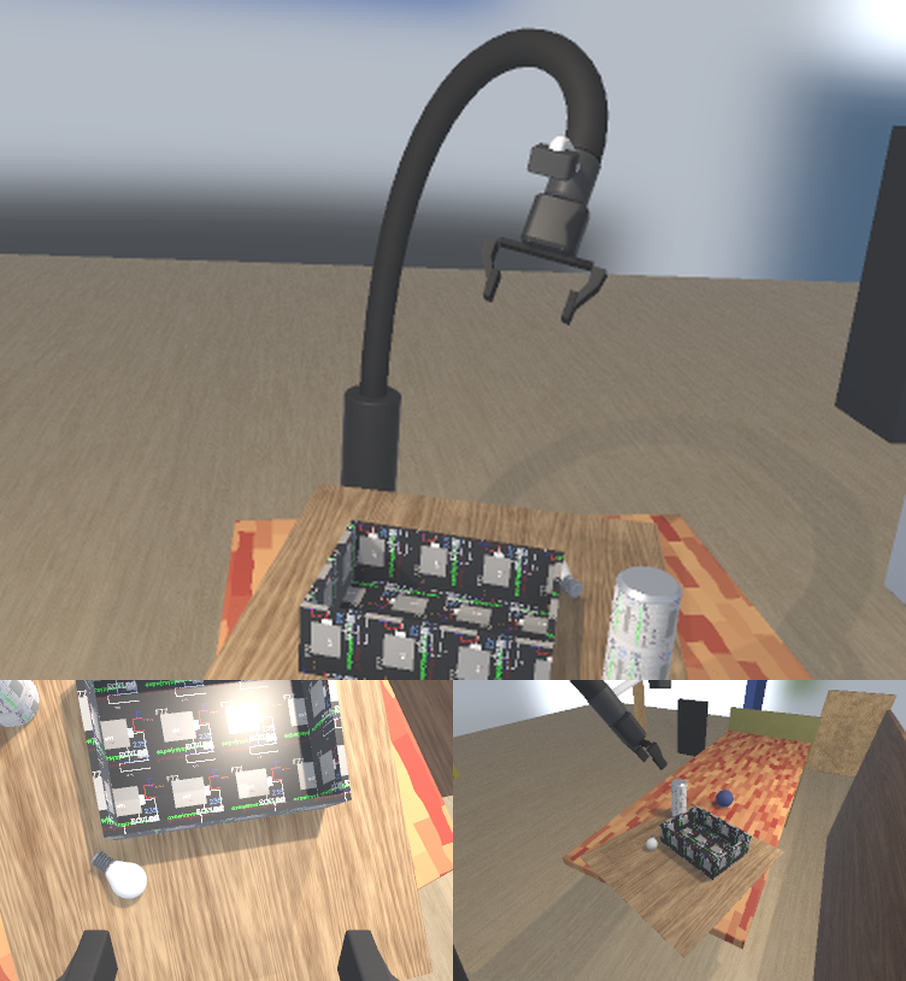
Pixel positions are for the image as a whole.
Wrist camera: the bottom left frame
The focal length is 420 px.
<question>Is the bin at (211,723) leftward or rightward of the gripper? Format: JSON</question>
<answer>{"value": "left"}</answer>
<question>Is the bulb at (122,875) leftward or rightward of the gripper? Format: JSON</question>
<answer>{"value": "left"}</answer>
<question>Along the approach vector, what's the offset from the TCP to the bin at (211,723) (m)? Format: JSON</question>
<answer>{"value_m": 0.334}</answer>
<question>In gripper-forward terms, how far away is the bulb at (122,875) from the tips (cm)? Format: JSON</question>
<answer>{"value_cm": 21.6}</answer>
